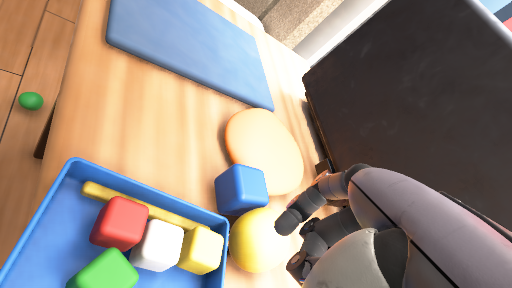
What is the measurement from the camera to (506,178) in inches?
12.80

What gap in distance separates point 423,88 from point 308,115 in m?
0.278

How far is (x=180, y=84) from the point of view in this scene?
1.355 feet

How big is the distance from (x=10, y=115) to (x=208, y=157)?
37.39 inches

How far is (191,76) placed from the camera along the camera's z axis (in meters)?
0.422

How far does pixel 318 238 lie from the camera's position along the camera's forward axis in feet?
0.454

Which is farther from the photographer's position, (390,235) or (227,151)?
(227,151)

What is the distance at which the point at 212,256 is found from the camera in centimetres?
26.1

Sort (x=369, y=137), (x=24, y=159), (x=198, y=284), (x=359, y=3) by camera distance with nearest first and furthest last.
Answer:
(x=198, y=284), (x=369, y=137), (x=24, y=159), (x=359, y=3)

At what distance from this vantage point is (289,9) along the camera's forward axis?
110.1cm

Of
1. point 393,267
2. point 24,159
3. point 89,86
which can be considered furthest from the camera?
point 24,159

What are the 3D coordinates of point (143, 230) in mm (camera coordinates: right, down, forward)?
(-93, 71, 233)

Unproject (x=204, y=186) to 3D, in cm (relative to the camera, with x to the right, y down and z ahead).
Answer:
(-6.3, 5.2, 34.6)

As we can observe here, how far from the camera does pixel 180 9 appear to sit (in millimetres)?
485

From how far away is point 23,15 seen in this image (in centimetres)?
116.1

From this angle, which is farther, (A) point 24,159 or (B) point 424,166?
(A) point 24,159

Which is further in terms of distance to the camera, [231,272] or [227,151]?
[227,151]

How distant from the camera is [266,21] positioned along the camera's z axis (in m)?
1.198

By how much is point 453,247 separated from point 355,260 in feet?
0.072

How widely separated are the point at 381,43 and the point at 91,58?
44.3 centimetres

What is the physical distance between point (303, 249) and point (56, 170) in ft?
0.754

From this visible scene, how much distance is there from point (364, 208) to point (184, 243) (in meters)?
0.218

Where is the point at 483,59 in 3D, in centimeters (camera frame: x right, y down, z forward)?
(29.8, -11.1, 37.0)
